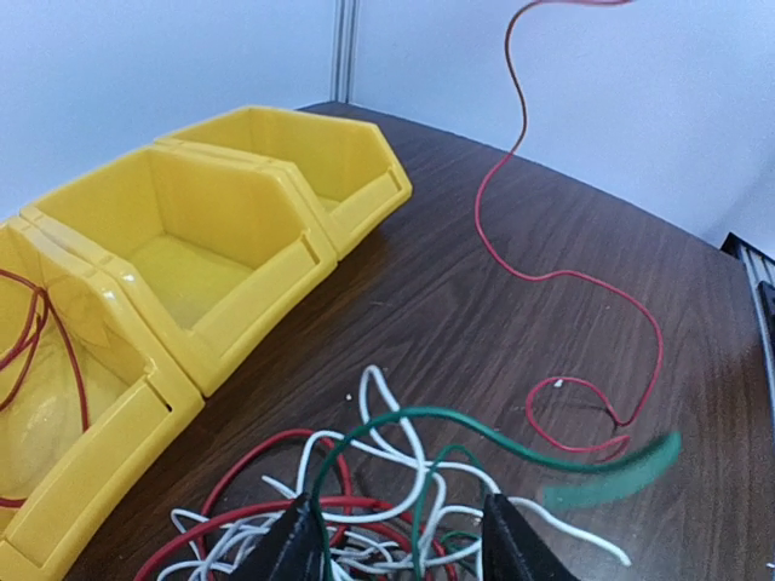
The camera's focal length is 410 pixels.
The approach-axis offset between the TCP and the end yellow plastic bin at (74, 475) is 1 cm.
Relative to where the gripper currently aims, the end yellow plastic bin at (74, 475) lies 12 cm left and 2 cm down.
